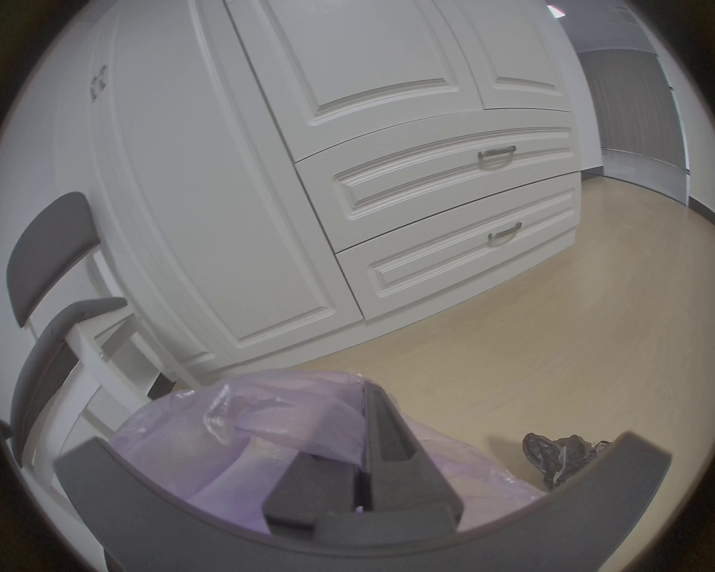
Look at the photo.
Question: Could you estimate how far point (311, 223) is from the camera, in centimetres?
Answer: 34 cm

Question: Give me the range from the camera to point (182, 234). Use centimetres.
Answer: 31 cm

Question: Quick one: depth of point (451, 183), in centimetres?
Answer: 33 cm

